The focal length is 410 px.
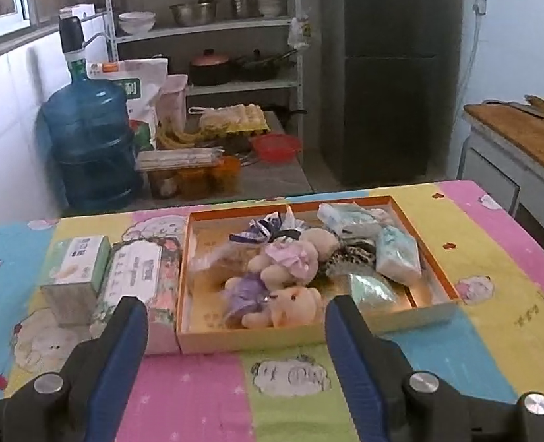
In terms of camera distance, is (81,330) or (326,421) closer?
(326,421)

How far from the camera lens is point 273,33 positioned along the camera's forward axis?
2.224 meters

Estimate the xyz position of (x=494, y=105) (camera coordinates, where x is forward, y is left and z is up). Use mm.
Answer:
(1269, -815, 403)

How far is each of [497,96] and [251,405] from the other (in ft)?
6.615

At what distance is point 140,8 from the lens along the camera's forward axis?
80.49 inches

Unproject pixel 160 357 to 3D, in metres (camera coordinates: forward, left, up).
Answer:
(0.392, 0.113, -0.143)

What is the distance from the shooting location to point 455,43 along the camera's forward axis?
201.5cm

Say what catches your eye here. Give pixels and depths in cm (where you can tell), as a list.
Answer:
- small green-white box (76,270): 40.6 cm
- dark fridge (379,52): 192.3 cm
- striped bow (267,227)
- floral tissue box (138,270): 41.9 cm
- shallow orange-rimmed tray (434,308): 40.1 cm
- metal shelf (208,28): 189.0 cm

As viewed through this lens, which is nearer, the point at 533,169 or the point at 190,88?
the point at 533,169

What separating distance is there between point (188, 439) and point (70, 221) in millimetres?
438

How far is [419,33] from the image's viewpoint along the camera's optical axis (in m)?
1.897

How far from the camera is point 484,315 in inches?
16.47

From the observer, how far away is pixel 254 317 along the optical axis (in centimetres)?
41.4

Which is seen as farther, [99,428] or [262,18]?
[262,18]

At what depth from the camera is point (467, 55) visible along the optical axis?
193.7cm

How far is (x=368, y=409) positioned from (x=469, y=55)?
2.342m

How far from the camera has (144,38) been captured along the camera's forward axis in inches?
73.04

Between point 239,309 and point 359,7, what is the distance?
6.035ft
